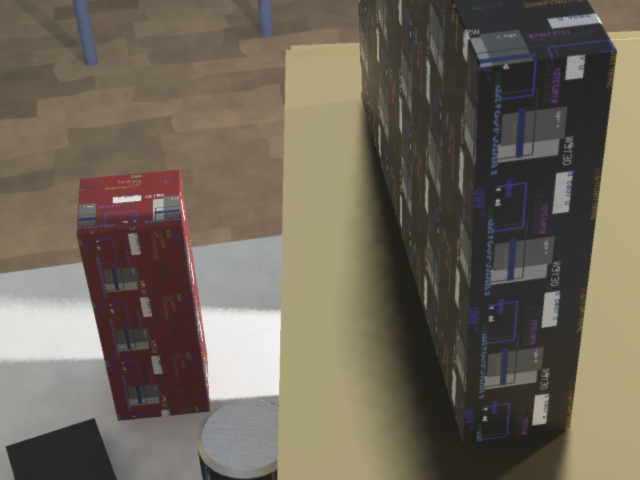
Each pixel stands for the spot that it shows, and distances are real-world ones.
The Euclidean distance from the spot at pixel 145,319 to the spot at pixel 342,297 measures 361 millimeters.
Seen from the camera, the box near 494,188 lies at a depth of 528 millimeters.
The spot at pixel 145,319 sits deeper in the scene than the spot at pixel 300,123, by 208 millimeters.
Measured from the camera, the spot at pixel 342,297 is 710 millimeters away.
